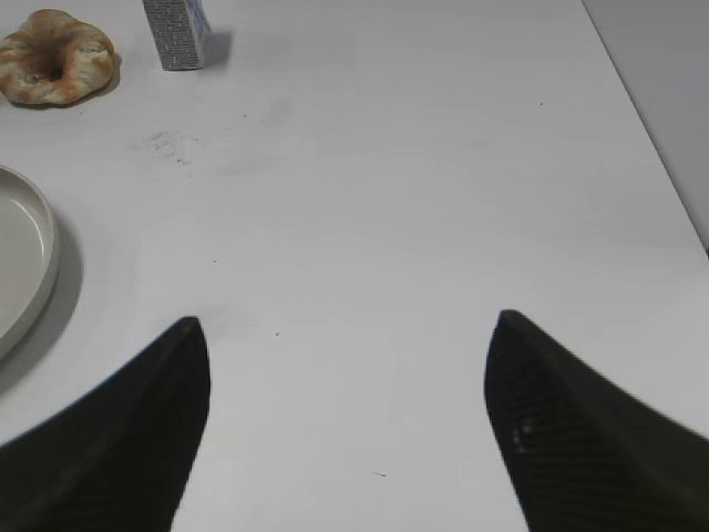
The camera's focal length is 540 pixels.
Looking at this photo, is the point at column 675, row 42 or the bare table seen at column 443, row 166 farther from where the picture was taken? Probably the point at column 675, row 42.
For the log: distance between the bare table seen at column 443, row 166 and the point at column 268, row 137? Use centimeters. 15.1 cm
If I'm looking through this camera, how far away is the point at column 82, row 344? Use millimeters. 353 mm, roughly.
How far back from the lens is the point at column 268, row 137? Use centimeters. Somewhere near 46.6 cm.
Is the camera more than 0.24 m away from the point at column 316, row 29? yes
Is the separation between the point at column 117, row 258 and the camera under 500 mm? yes
